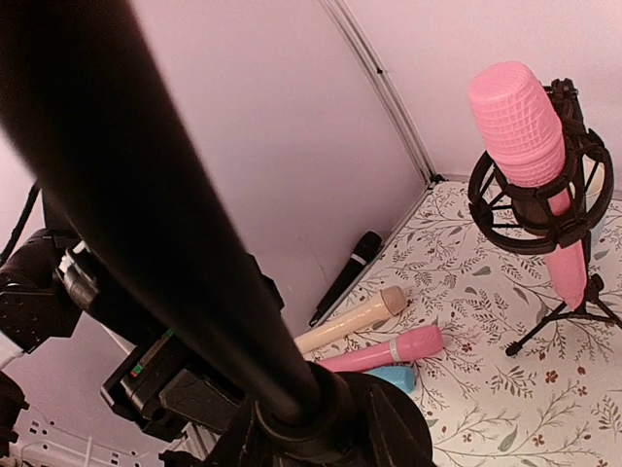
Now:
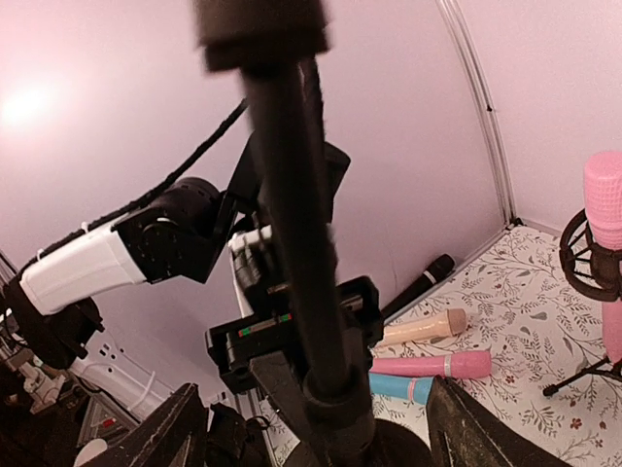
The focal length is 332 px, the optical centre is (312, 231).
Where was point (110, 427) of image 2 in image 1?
out of view
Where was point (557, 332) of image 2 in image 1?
[505, 283]
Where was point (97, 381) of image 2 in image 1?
[39, 461]
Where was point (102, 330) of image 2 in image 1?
[27, 407]
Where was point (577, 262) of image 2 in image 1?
[495, 212]
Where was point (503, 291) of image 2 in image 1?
[438, 254]
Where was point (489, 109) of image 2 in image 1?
[379, 71]
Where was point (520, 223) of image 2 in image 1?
[441, 179]
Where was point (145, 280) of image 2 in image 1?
[23, 351]
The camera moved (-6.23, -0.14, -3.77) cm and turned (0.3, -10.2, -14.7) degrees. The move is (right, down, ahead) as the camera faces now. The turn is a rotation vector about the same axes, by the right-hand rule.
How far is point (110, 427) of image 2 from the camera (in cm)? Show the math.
Same point in image 1: out of view, so can't triangulate
Depth ≈ 65.2 cm
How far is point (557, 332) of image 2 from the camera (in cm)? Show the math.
Same point in image 1: (505, 283)
Lens distortion: too large to triangulate
Depth ≈ 41.5 cm
